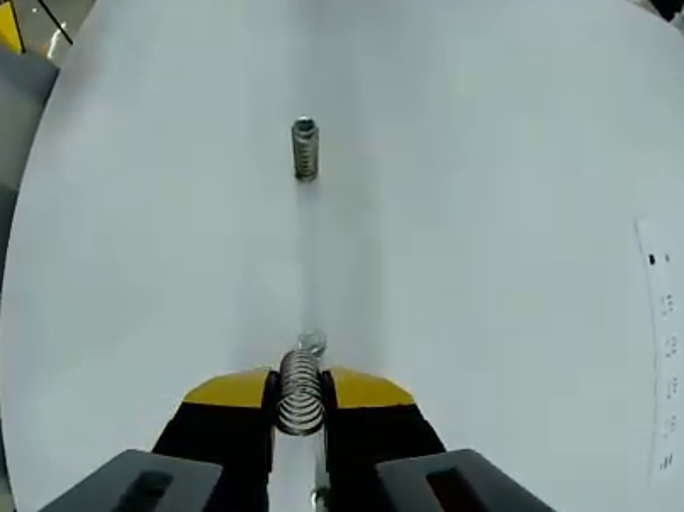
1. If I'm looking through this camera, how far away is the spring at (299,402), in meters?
0.11
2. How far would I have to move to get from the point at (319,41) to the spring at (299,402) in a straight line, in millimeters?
293
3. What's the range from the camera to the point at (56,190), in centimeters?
22
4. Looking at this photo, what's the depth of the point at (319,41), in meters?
0.28
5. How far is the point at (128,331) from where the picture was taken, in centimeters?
20
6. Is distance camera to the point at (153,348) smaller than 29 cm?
yes
